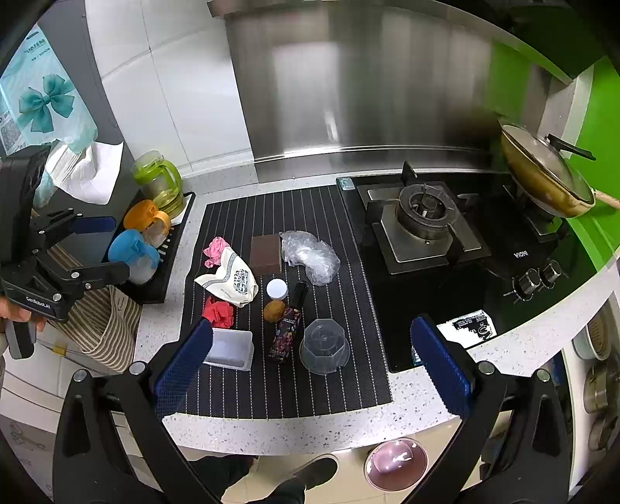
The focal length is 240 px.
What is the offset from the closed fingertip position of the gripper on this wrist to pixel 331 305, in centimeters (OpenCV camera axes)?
(3.0, 4.2, 21.3)

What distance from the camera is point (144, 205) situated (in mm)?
396

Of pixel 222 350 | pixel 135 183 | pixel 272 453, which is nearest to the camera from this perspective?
pixel 272 453

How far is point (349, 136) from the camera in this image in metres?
0.481

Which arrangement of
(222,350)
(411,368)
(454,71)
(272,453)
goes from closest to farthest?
(272,453) → (411,368) → (222,350) → (454,71)

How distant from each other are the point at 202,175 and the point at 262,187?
0.151m

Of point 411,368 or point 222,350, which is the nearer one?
point 411,368

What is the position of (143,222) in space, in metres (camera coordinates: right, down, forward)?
(-0.324, -0.057, 0.382)

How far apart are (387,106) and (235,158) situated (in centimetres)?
35.7

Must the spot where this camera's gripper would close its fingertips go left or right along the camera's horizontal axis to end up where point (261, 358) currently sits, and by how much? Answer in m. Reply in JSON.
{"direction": "left", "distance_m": 0.068}

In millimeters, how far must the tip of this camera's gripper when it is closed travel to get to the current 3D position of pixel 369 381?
207

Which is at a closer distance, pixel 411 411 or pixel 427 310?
pixel 411 411

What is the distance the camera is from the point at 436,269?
0.355 metres

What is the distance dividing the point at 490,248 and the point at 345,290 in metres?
0.308

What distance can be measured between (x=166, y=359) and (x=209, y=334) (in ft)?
0.109

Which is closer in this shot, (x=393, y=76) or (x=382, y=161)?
(x=393, y=76)

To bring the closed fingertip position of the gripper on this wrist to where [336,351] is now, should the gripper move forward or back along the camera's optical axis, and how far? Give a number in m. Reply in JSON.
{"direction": "forward", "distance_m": 0.107}

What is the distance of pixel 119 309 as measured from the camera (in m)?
0.299

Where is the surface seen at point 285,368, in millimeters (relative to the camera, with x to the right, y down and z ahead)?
(-32, 156, 290)

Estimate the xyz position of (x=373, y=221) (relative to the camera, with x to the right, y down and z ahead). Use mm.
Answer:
(114, -54, 416)

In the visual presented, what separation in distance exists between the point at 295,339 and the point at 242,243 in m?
0.207

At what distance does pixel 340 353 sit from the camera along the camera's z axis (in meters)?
0.247

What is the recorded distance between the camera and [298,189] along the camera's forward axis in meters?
0.519

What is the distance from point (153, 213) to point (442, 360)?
490mm

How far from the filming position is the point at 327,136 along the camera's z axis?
477 mm

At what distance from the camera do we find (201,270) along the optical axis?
398mm

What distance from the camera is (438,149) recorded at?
19.80 inches
